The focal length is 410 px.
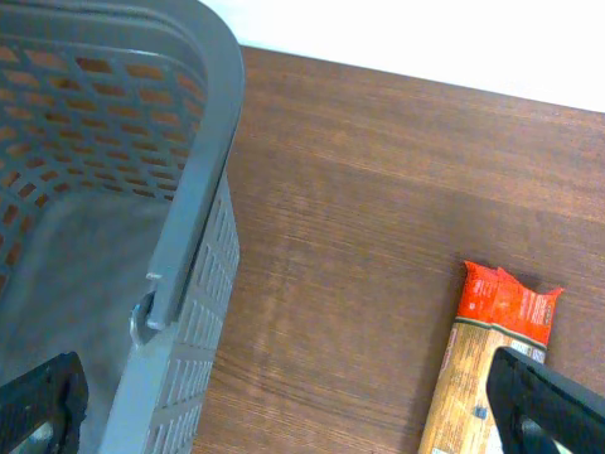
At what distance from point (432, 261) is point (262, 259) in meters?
0.188

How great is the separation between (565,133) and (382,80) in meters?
0.230

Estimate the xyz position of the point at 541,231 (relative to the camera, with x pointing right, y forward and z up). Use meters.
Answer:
(0.265, 0.459, -0.005)

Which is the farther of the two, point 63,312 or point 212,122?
point 63,312

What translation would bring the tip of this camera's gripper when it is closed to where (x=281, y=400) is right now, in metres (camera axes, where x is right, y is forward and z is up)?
(-0.017, 0.314, -0.140)

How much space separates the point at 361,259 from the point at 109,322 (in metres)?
0.277

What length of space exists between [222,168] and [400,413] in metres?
0.325

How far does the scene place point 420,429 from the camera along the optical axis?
39.5 cm

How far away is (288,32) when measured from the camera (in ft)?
1.762

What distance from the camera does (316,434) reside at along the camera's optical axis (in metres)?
0.398

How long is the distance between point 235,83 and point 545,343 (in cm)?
38.0

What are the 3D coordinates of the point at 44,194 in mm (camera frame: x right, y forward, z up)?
(-290, 450, 36)

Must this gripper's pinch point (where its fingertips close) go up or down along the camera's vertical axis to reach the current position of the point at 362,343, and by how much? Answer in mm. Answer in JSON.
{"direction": "down", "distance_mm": 87}

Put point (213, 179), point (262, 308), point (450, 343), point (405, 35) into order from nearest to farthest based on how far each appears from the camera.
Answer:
point (213, 179) → point (450, 343) → point (262, 308) → point (405, 35)

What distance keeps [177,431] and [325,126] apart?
1.238ft

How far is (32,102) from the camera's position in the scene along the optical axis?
1.065 feet

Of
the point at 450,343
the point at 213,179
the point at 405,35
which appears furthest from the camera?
the point at 405,35

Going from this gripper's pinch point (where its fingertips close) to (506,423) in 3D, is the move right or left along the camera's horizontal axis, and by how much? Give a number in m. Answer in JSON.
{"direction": "right", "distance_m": 0.047}

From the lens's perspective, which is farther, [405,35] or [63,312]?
[405,35]

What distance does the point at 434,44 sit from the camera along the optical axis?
0.491 meters

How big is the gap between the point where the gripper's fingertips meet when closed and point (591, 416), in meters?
0.058

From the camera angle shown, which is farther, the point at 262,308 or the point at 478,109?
the point at 478,109

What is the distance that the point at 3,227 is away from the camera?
403 mm

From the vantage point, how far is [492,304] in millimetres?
402

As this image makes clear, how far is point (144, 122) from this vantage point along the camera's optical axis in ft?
1.019

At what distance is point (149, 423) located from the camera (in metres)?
0.156

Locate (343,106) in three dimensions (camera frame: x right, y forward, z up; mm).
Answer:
(52, 529, 155)
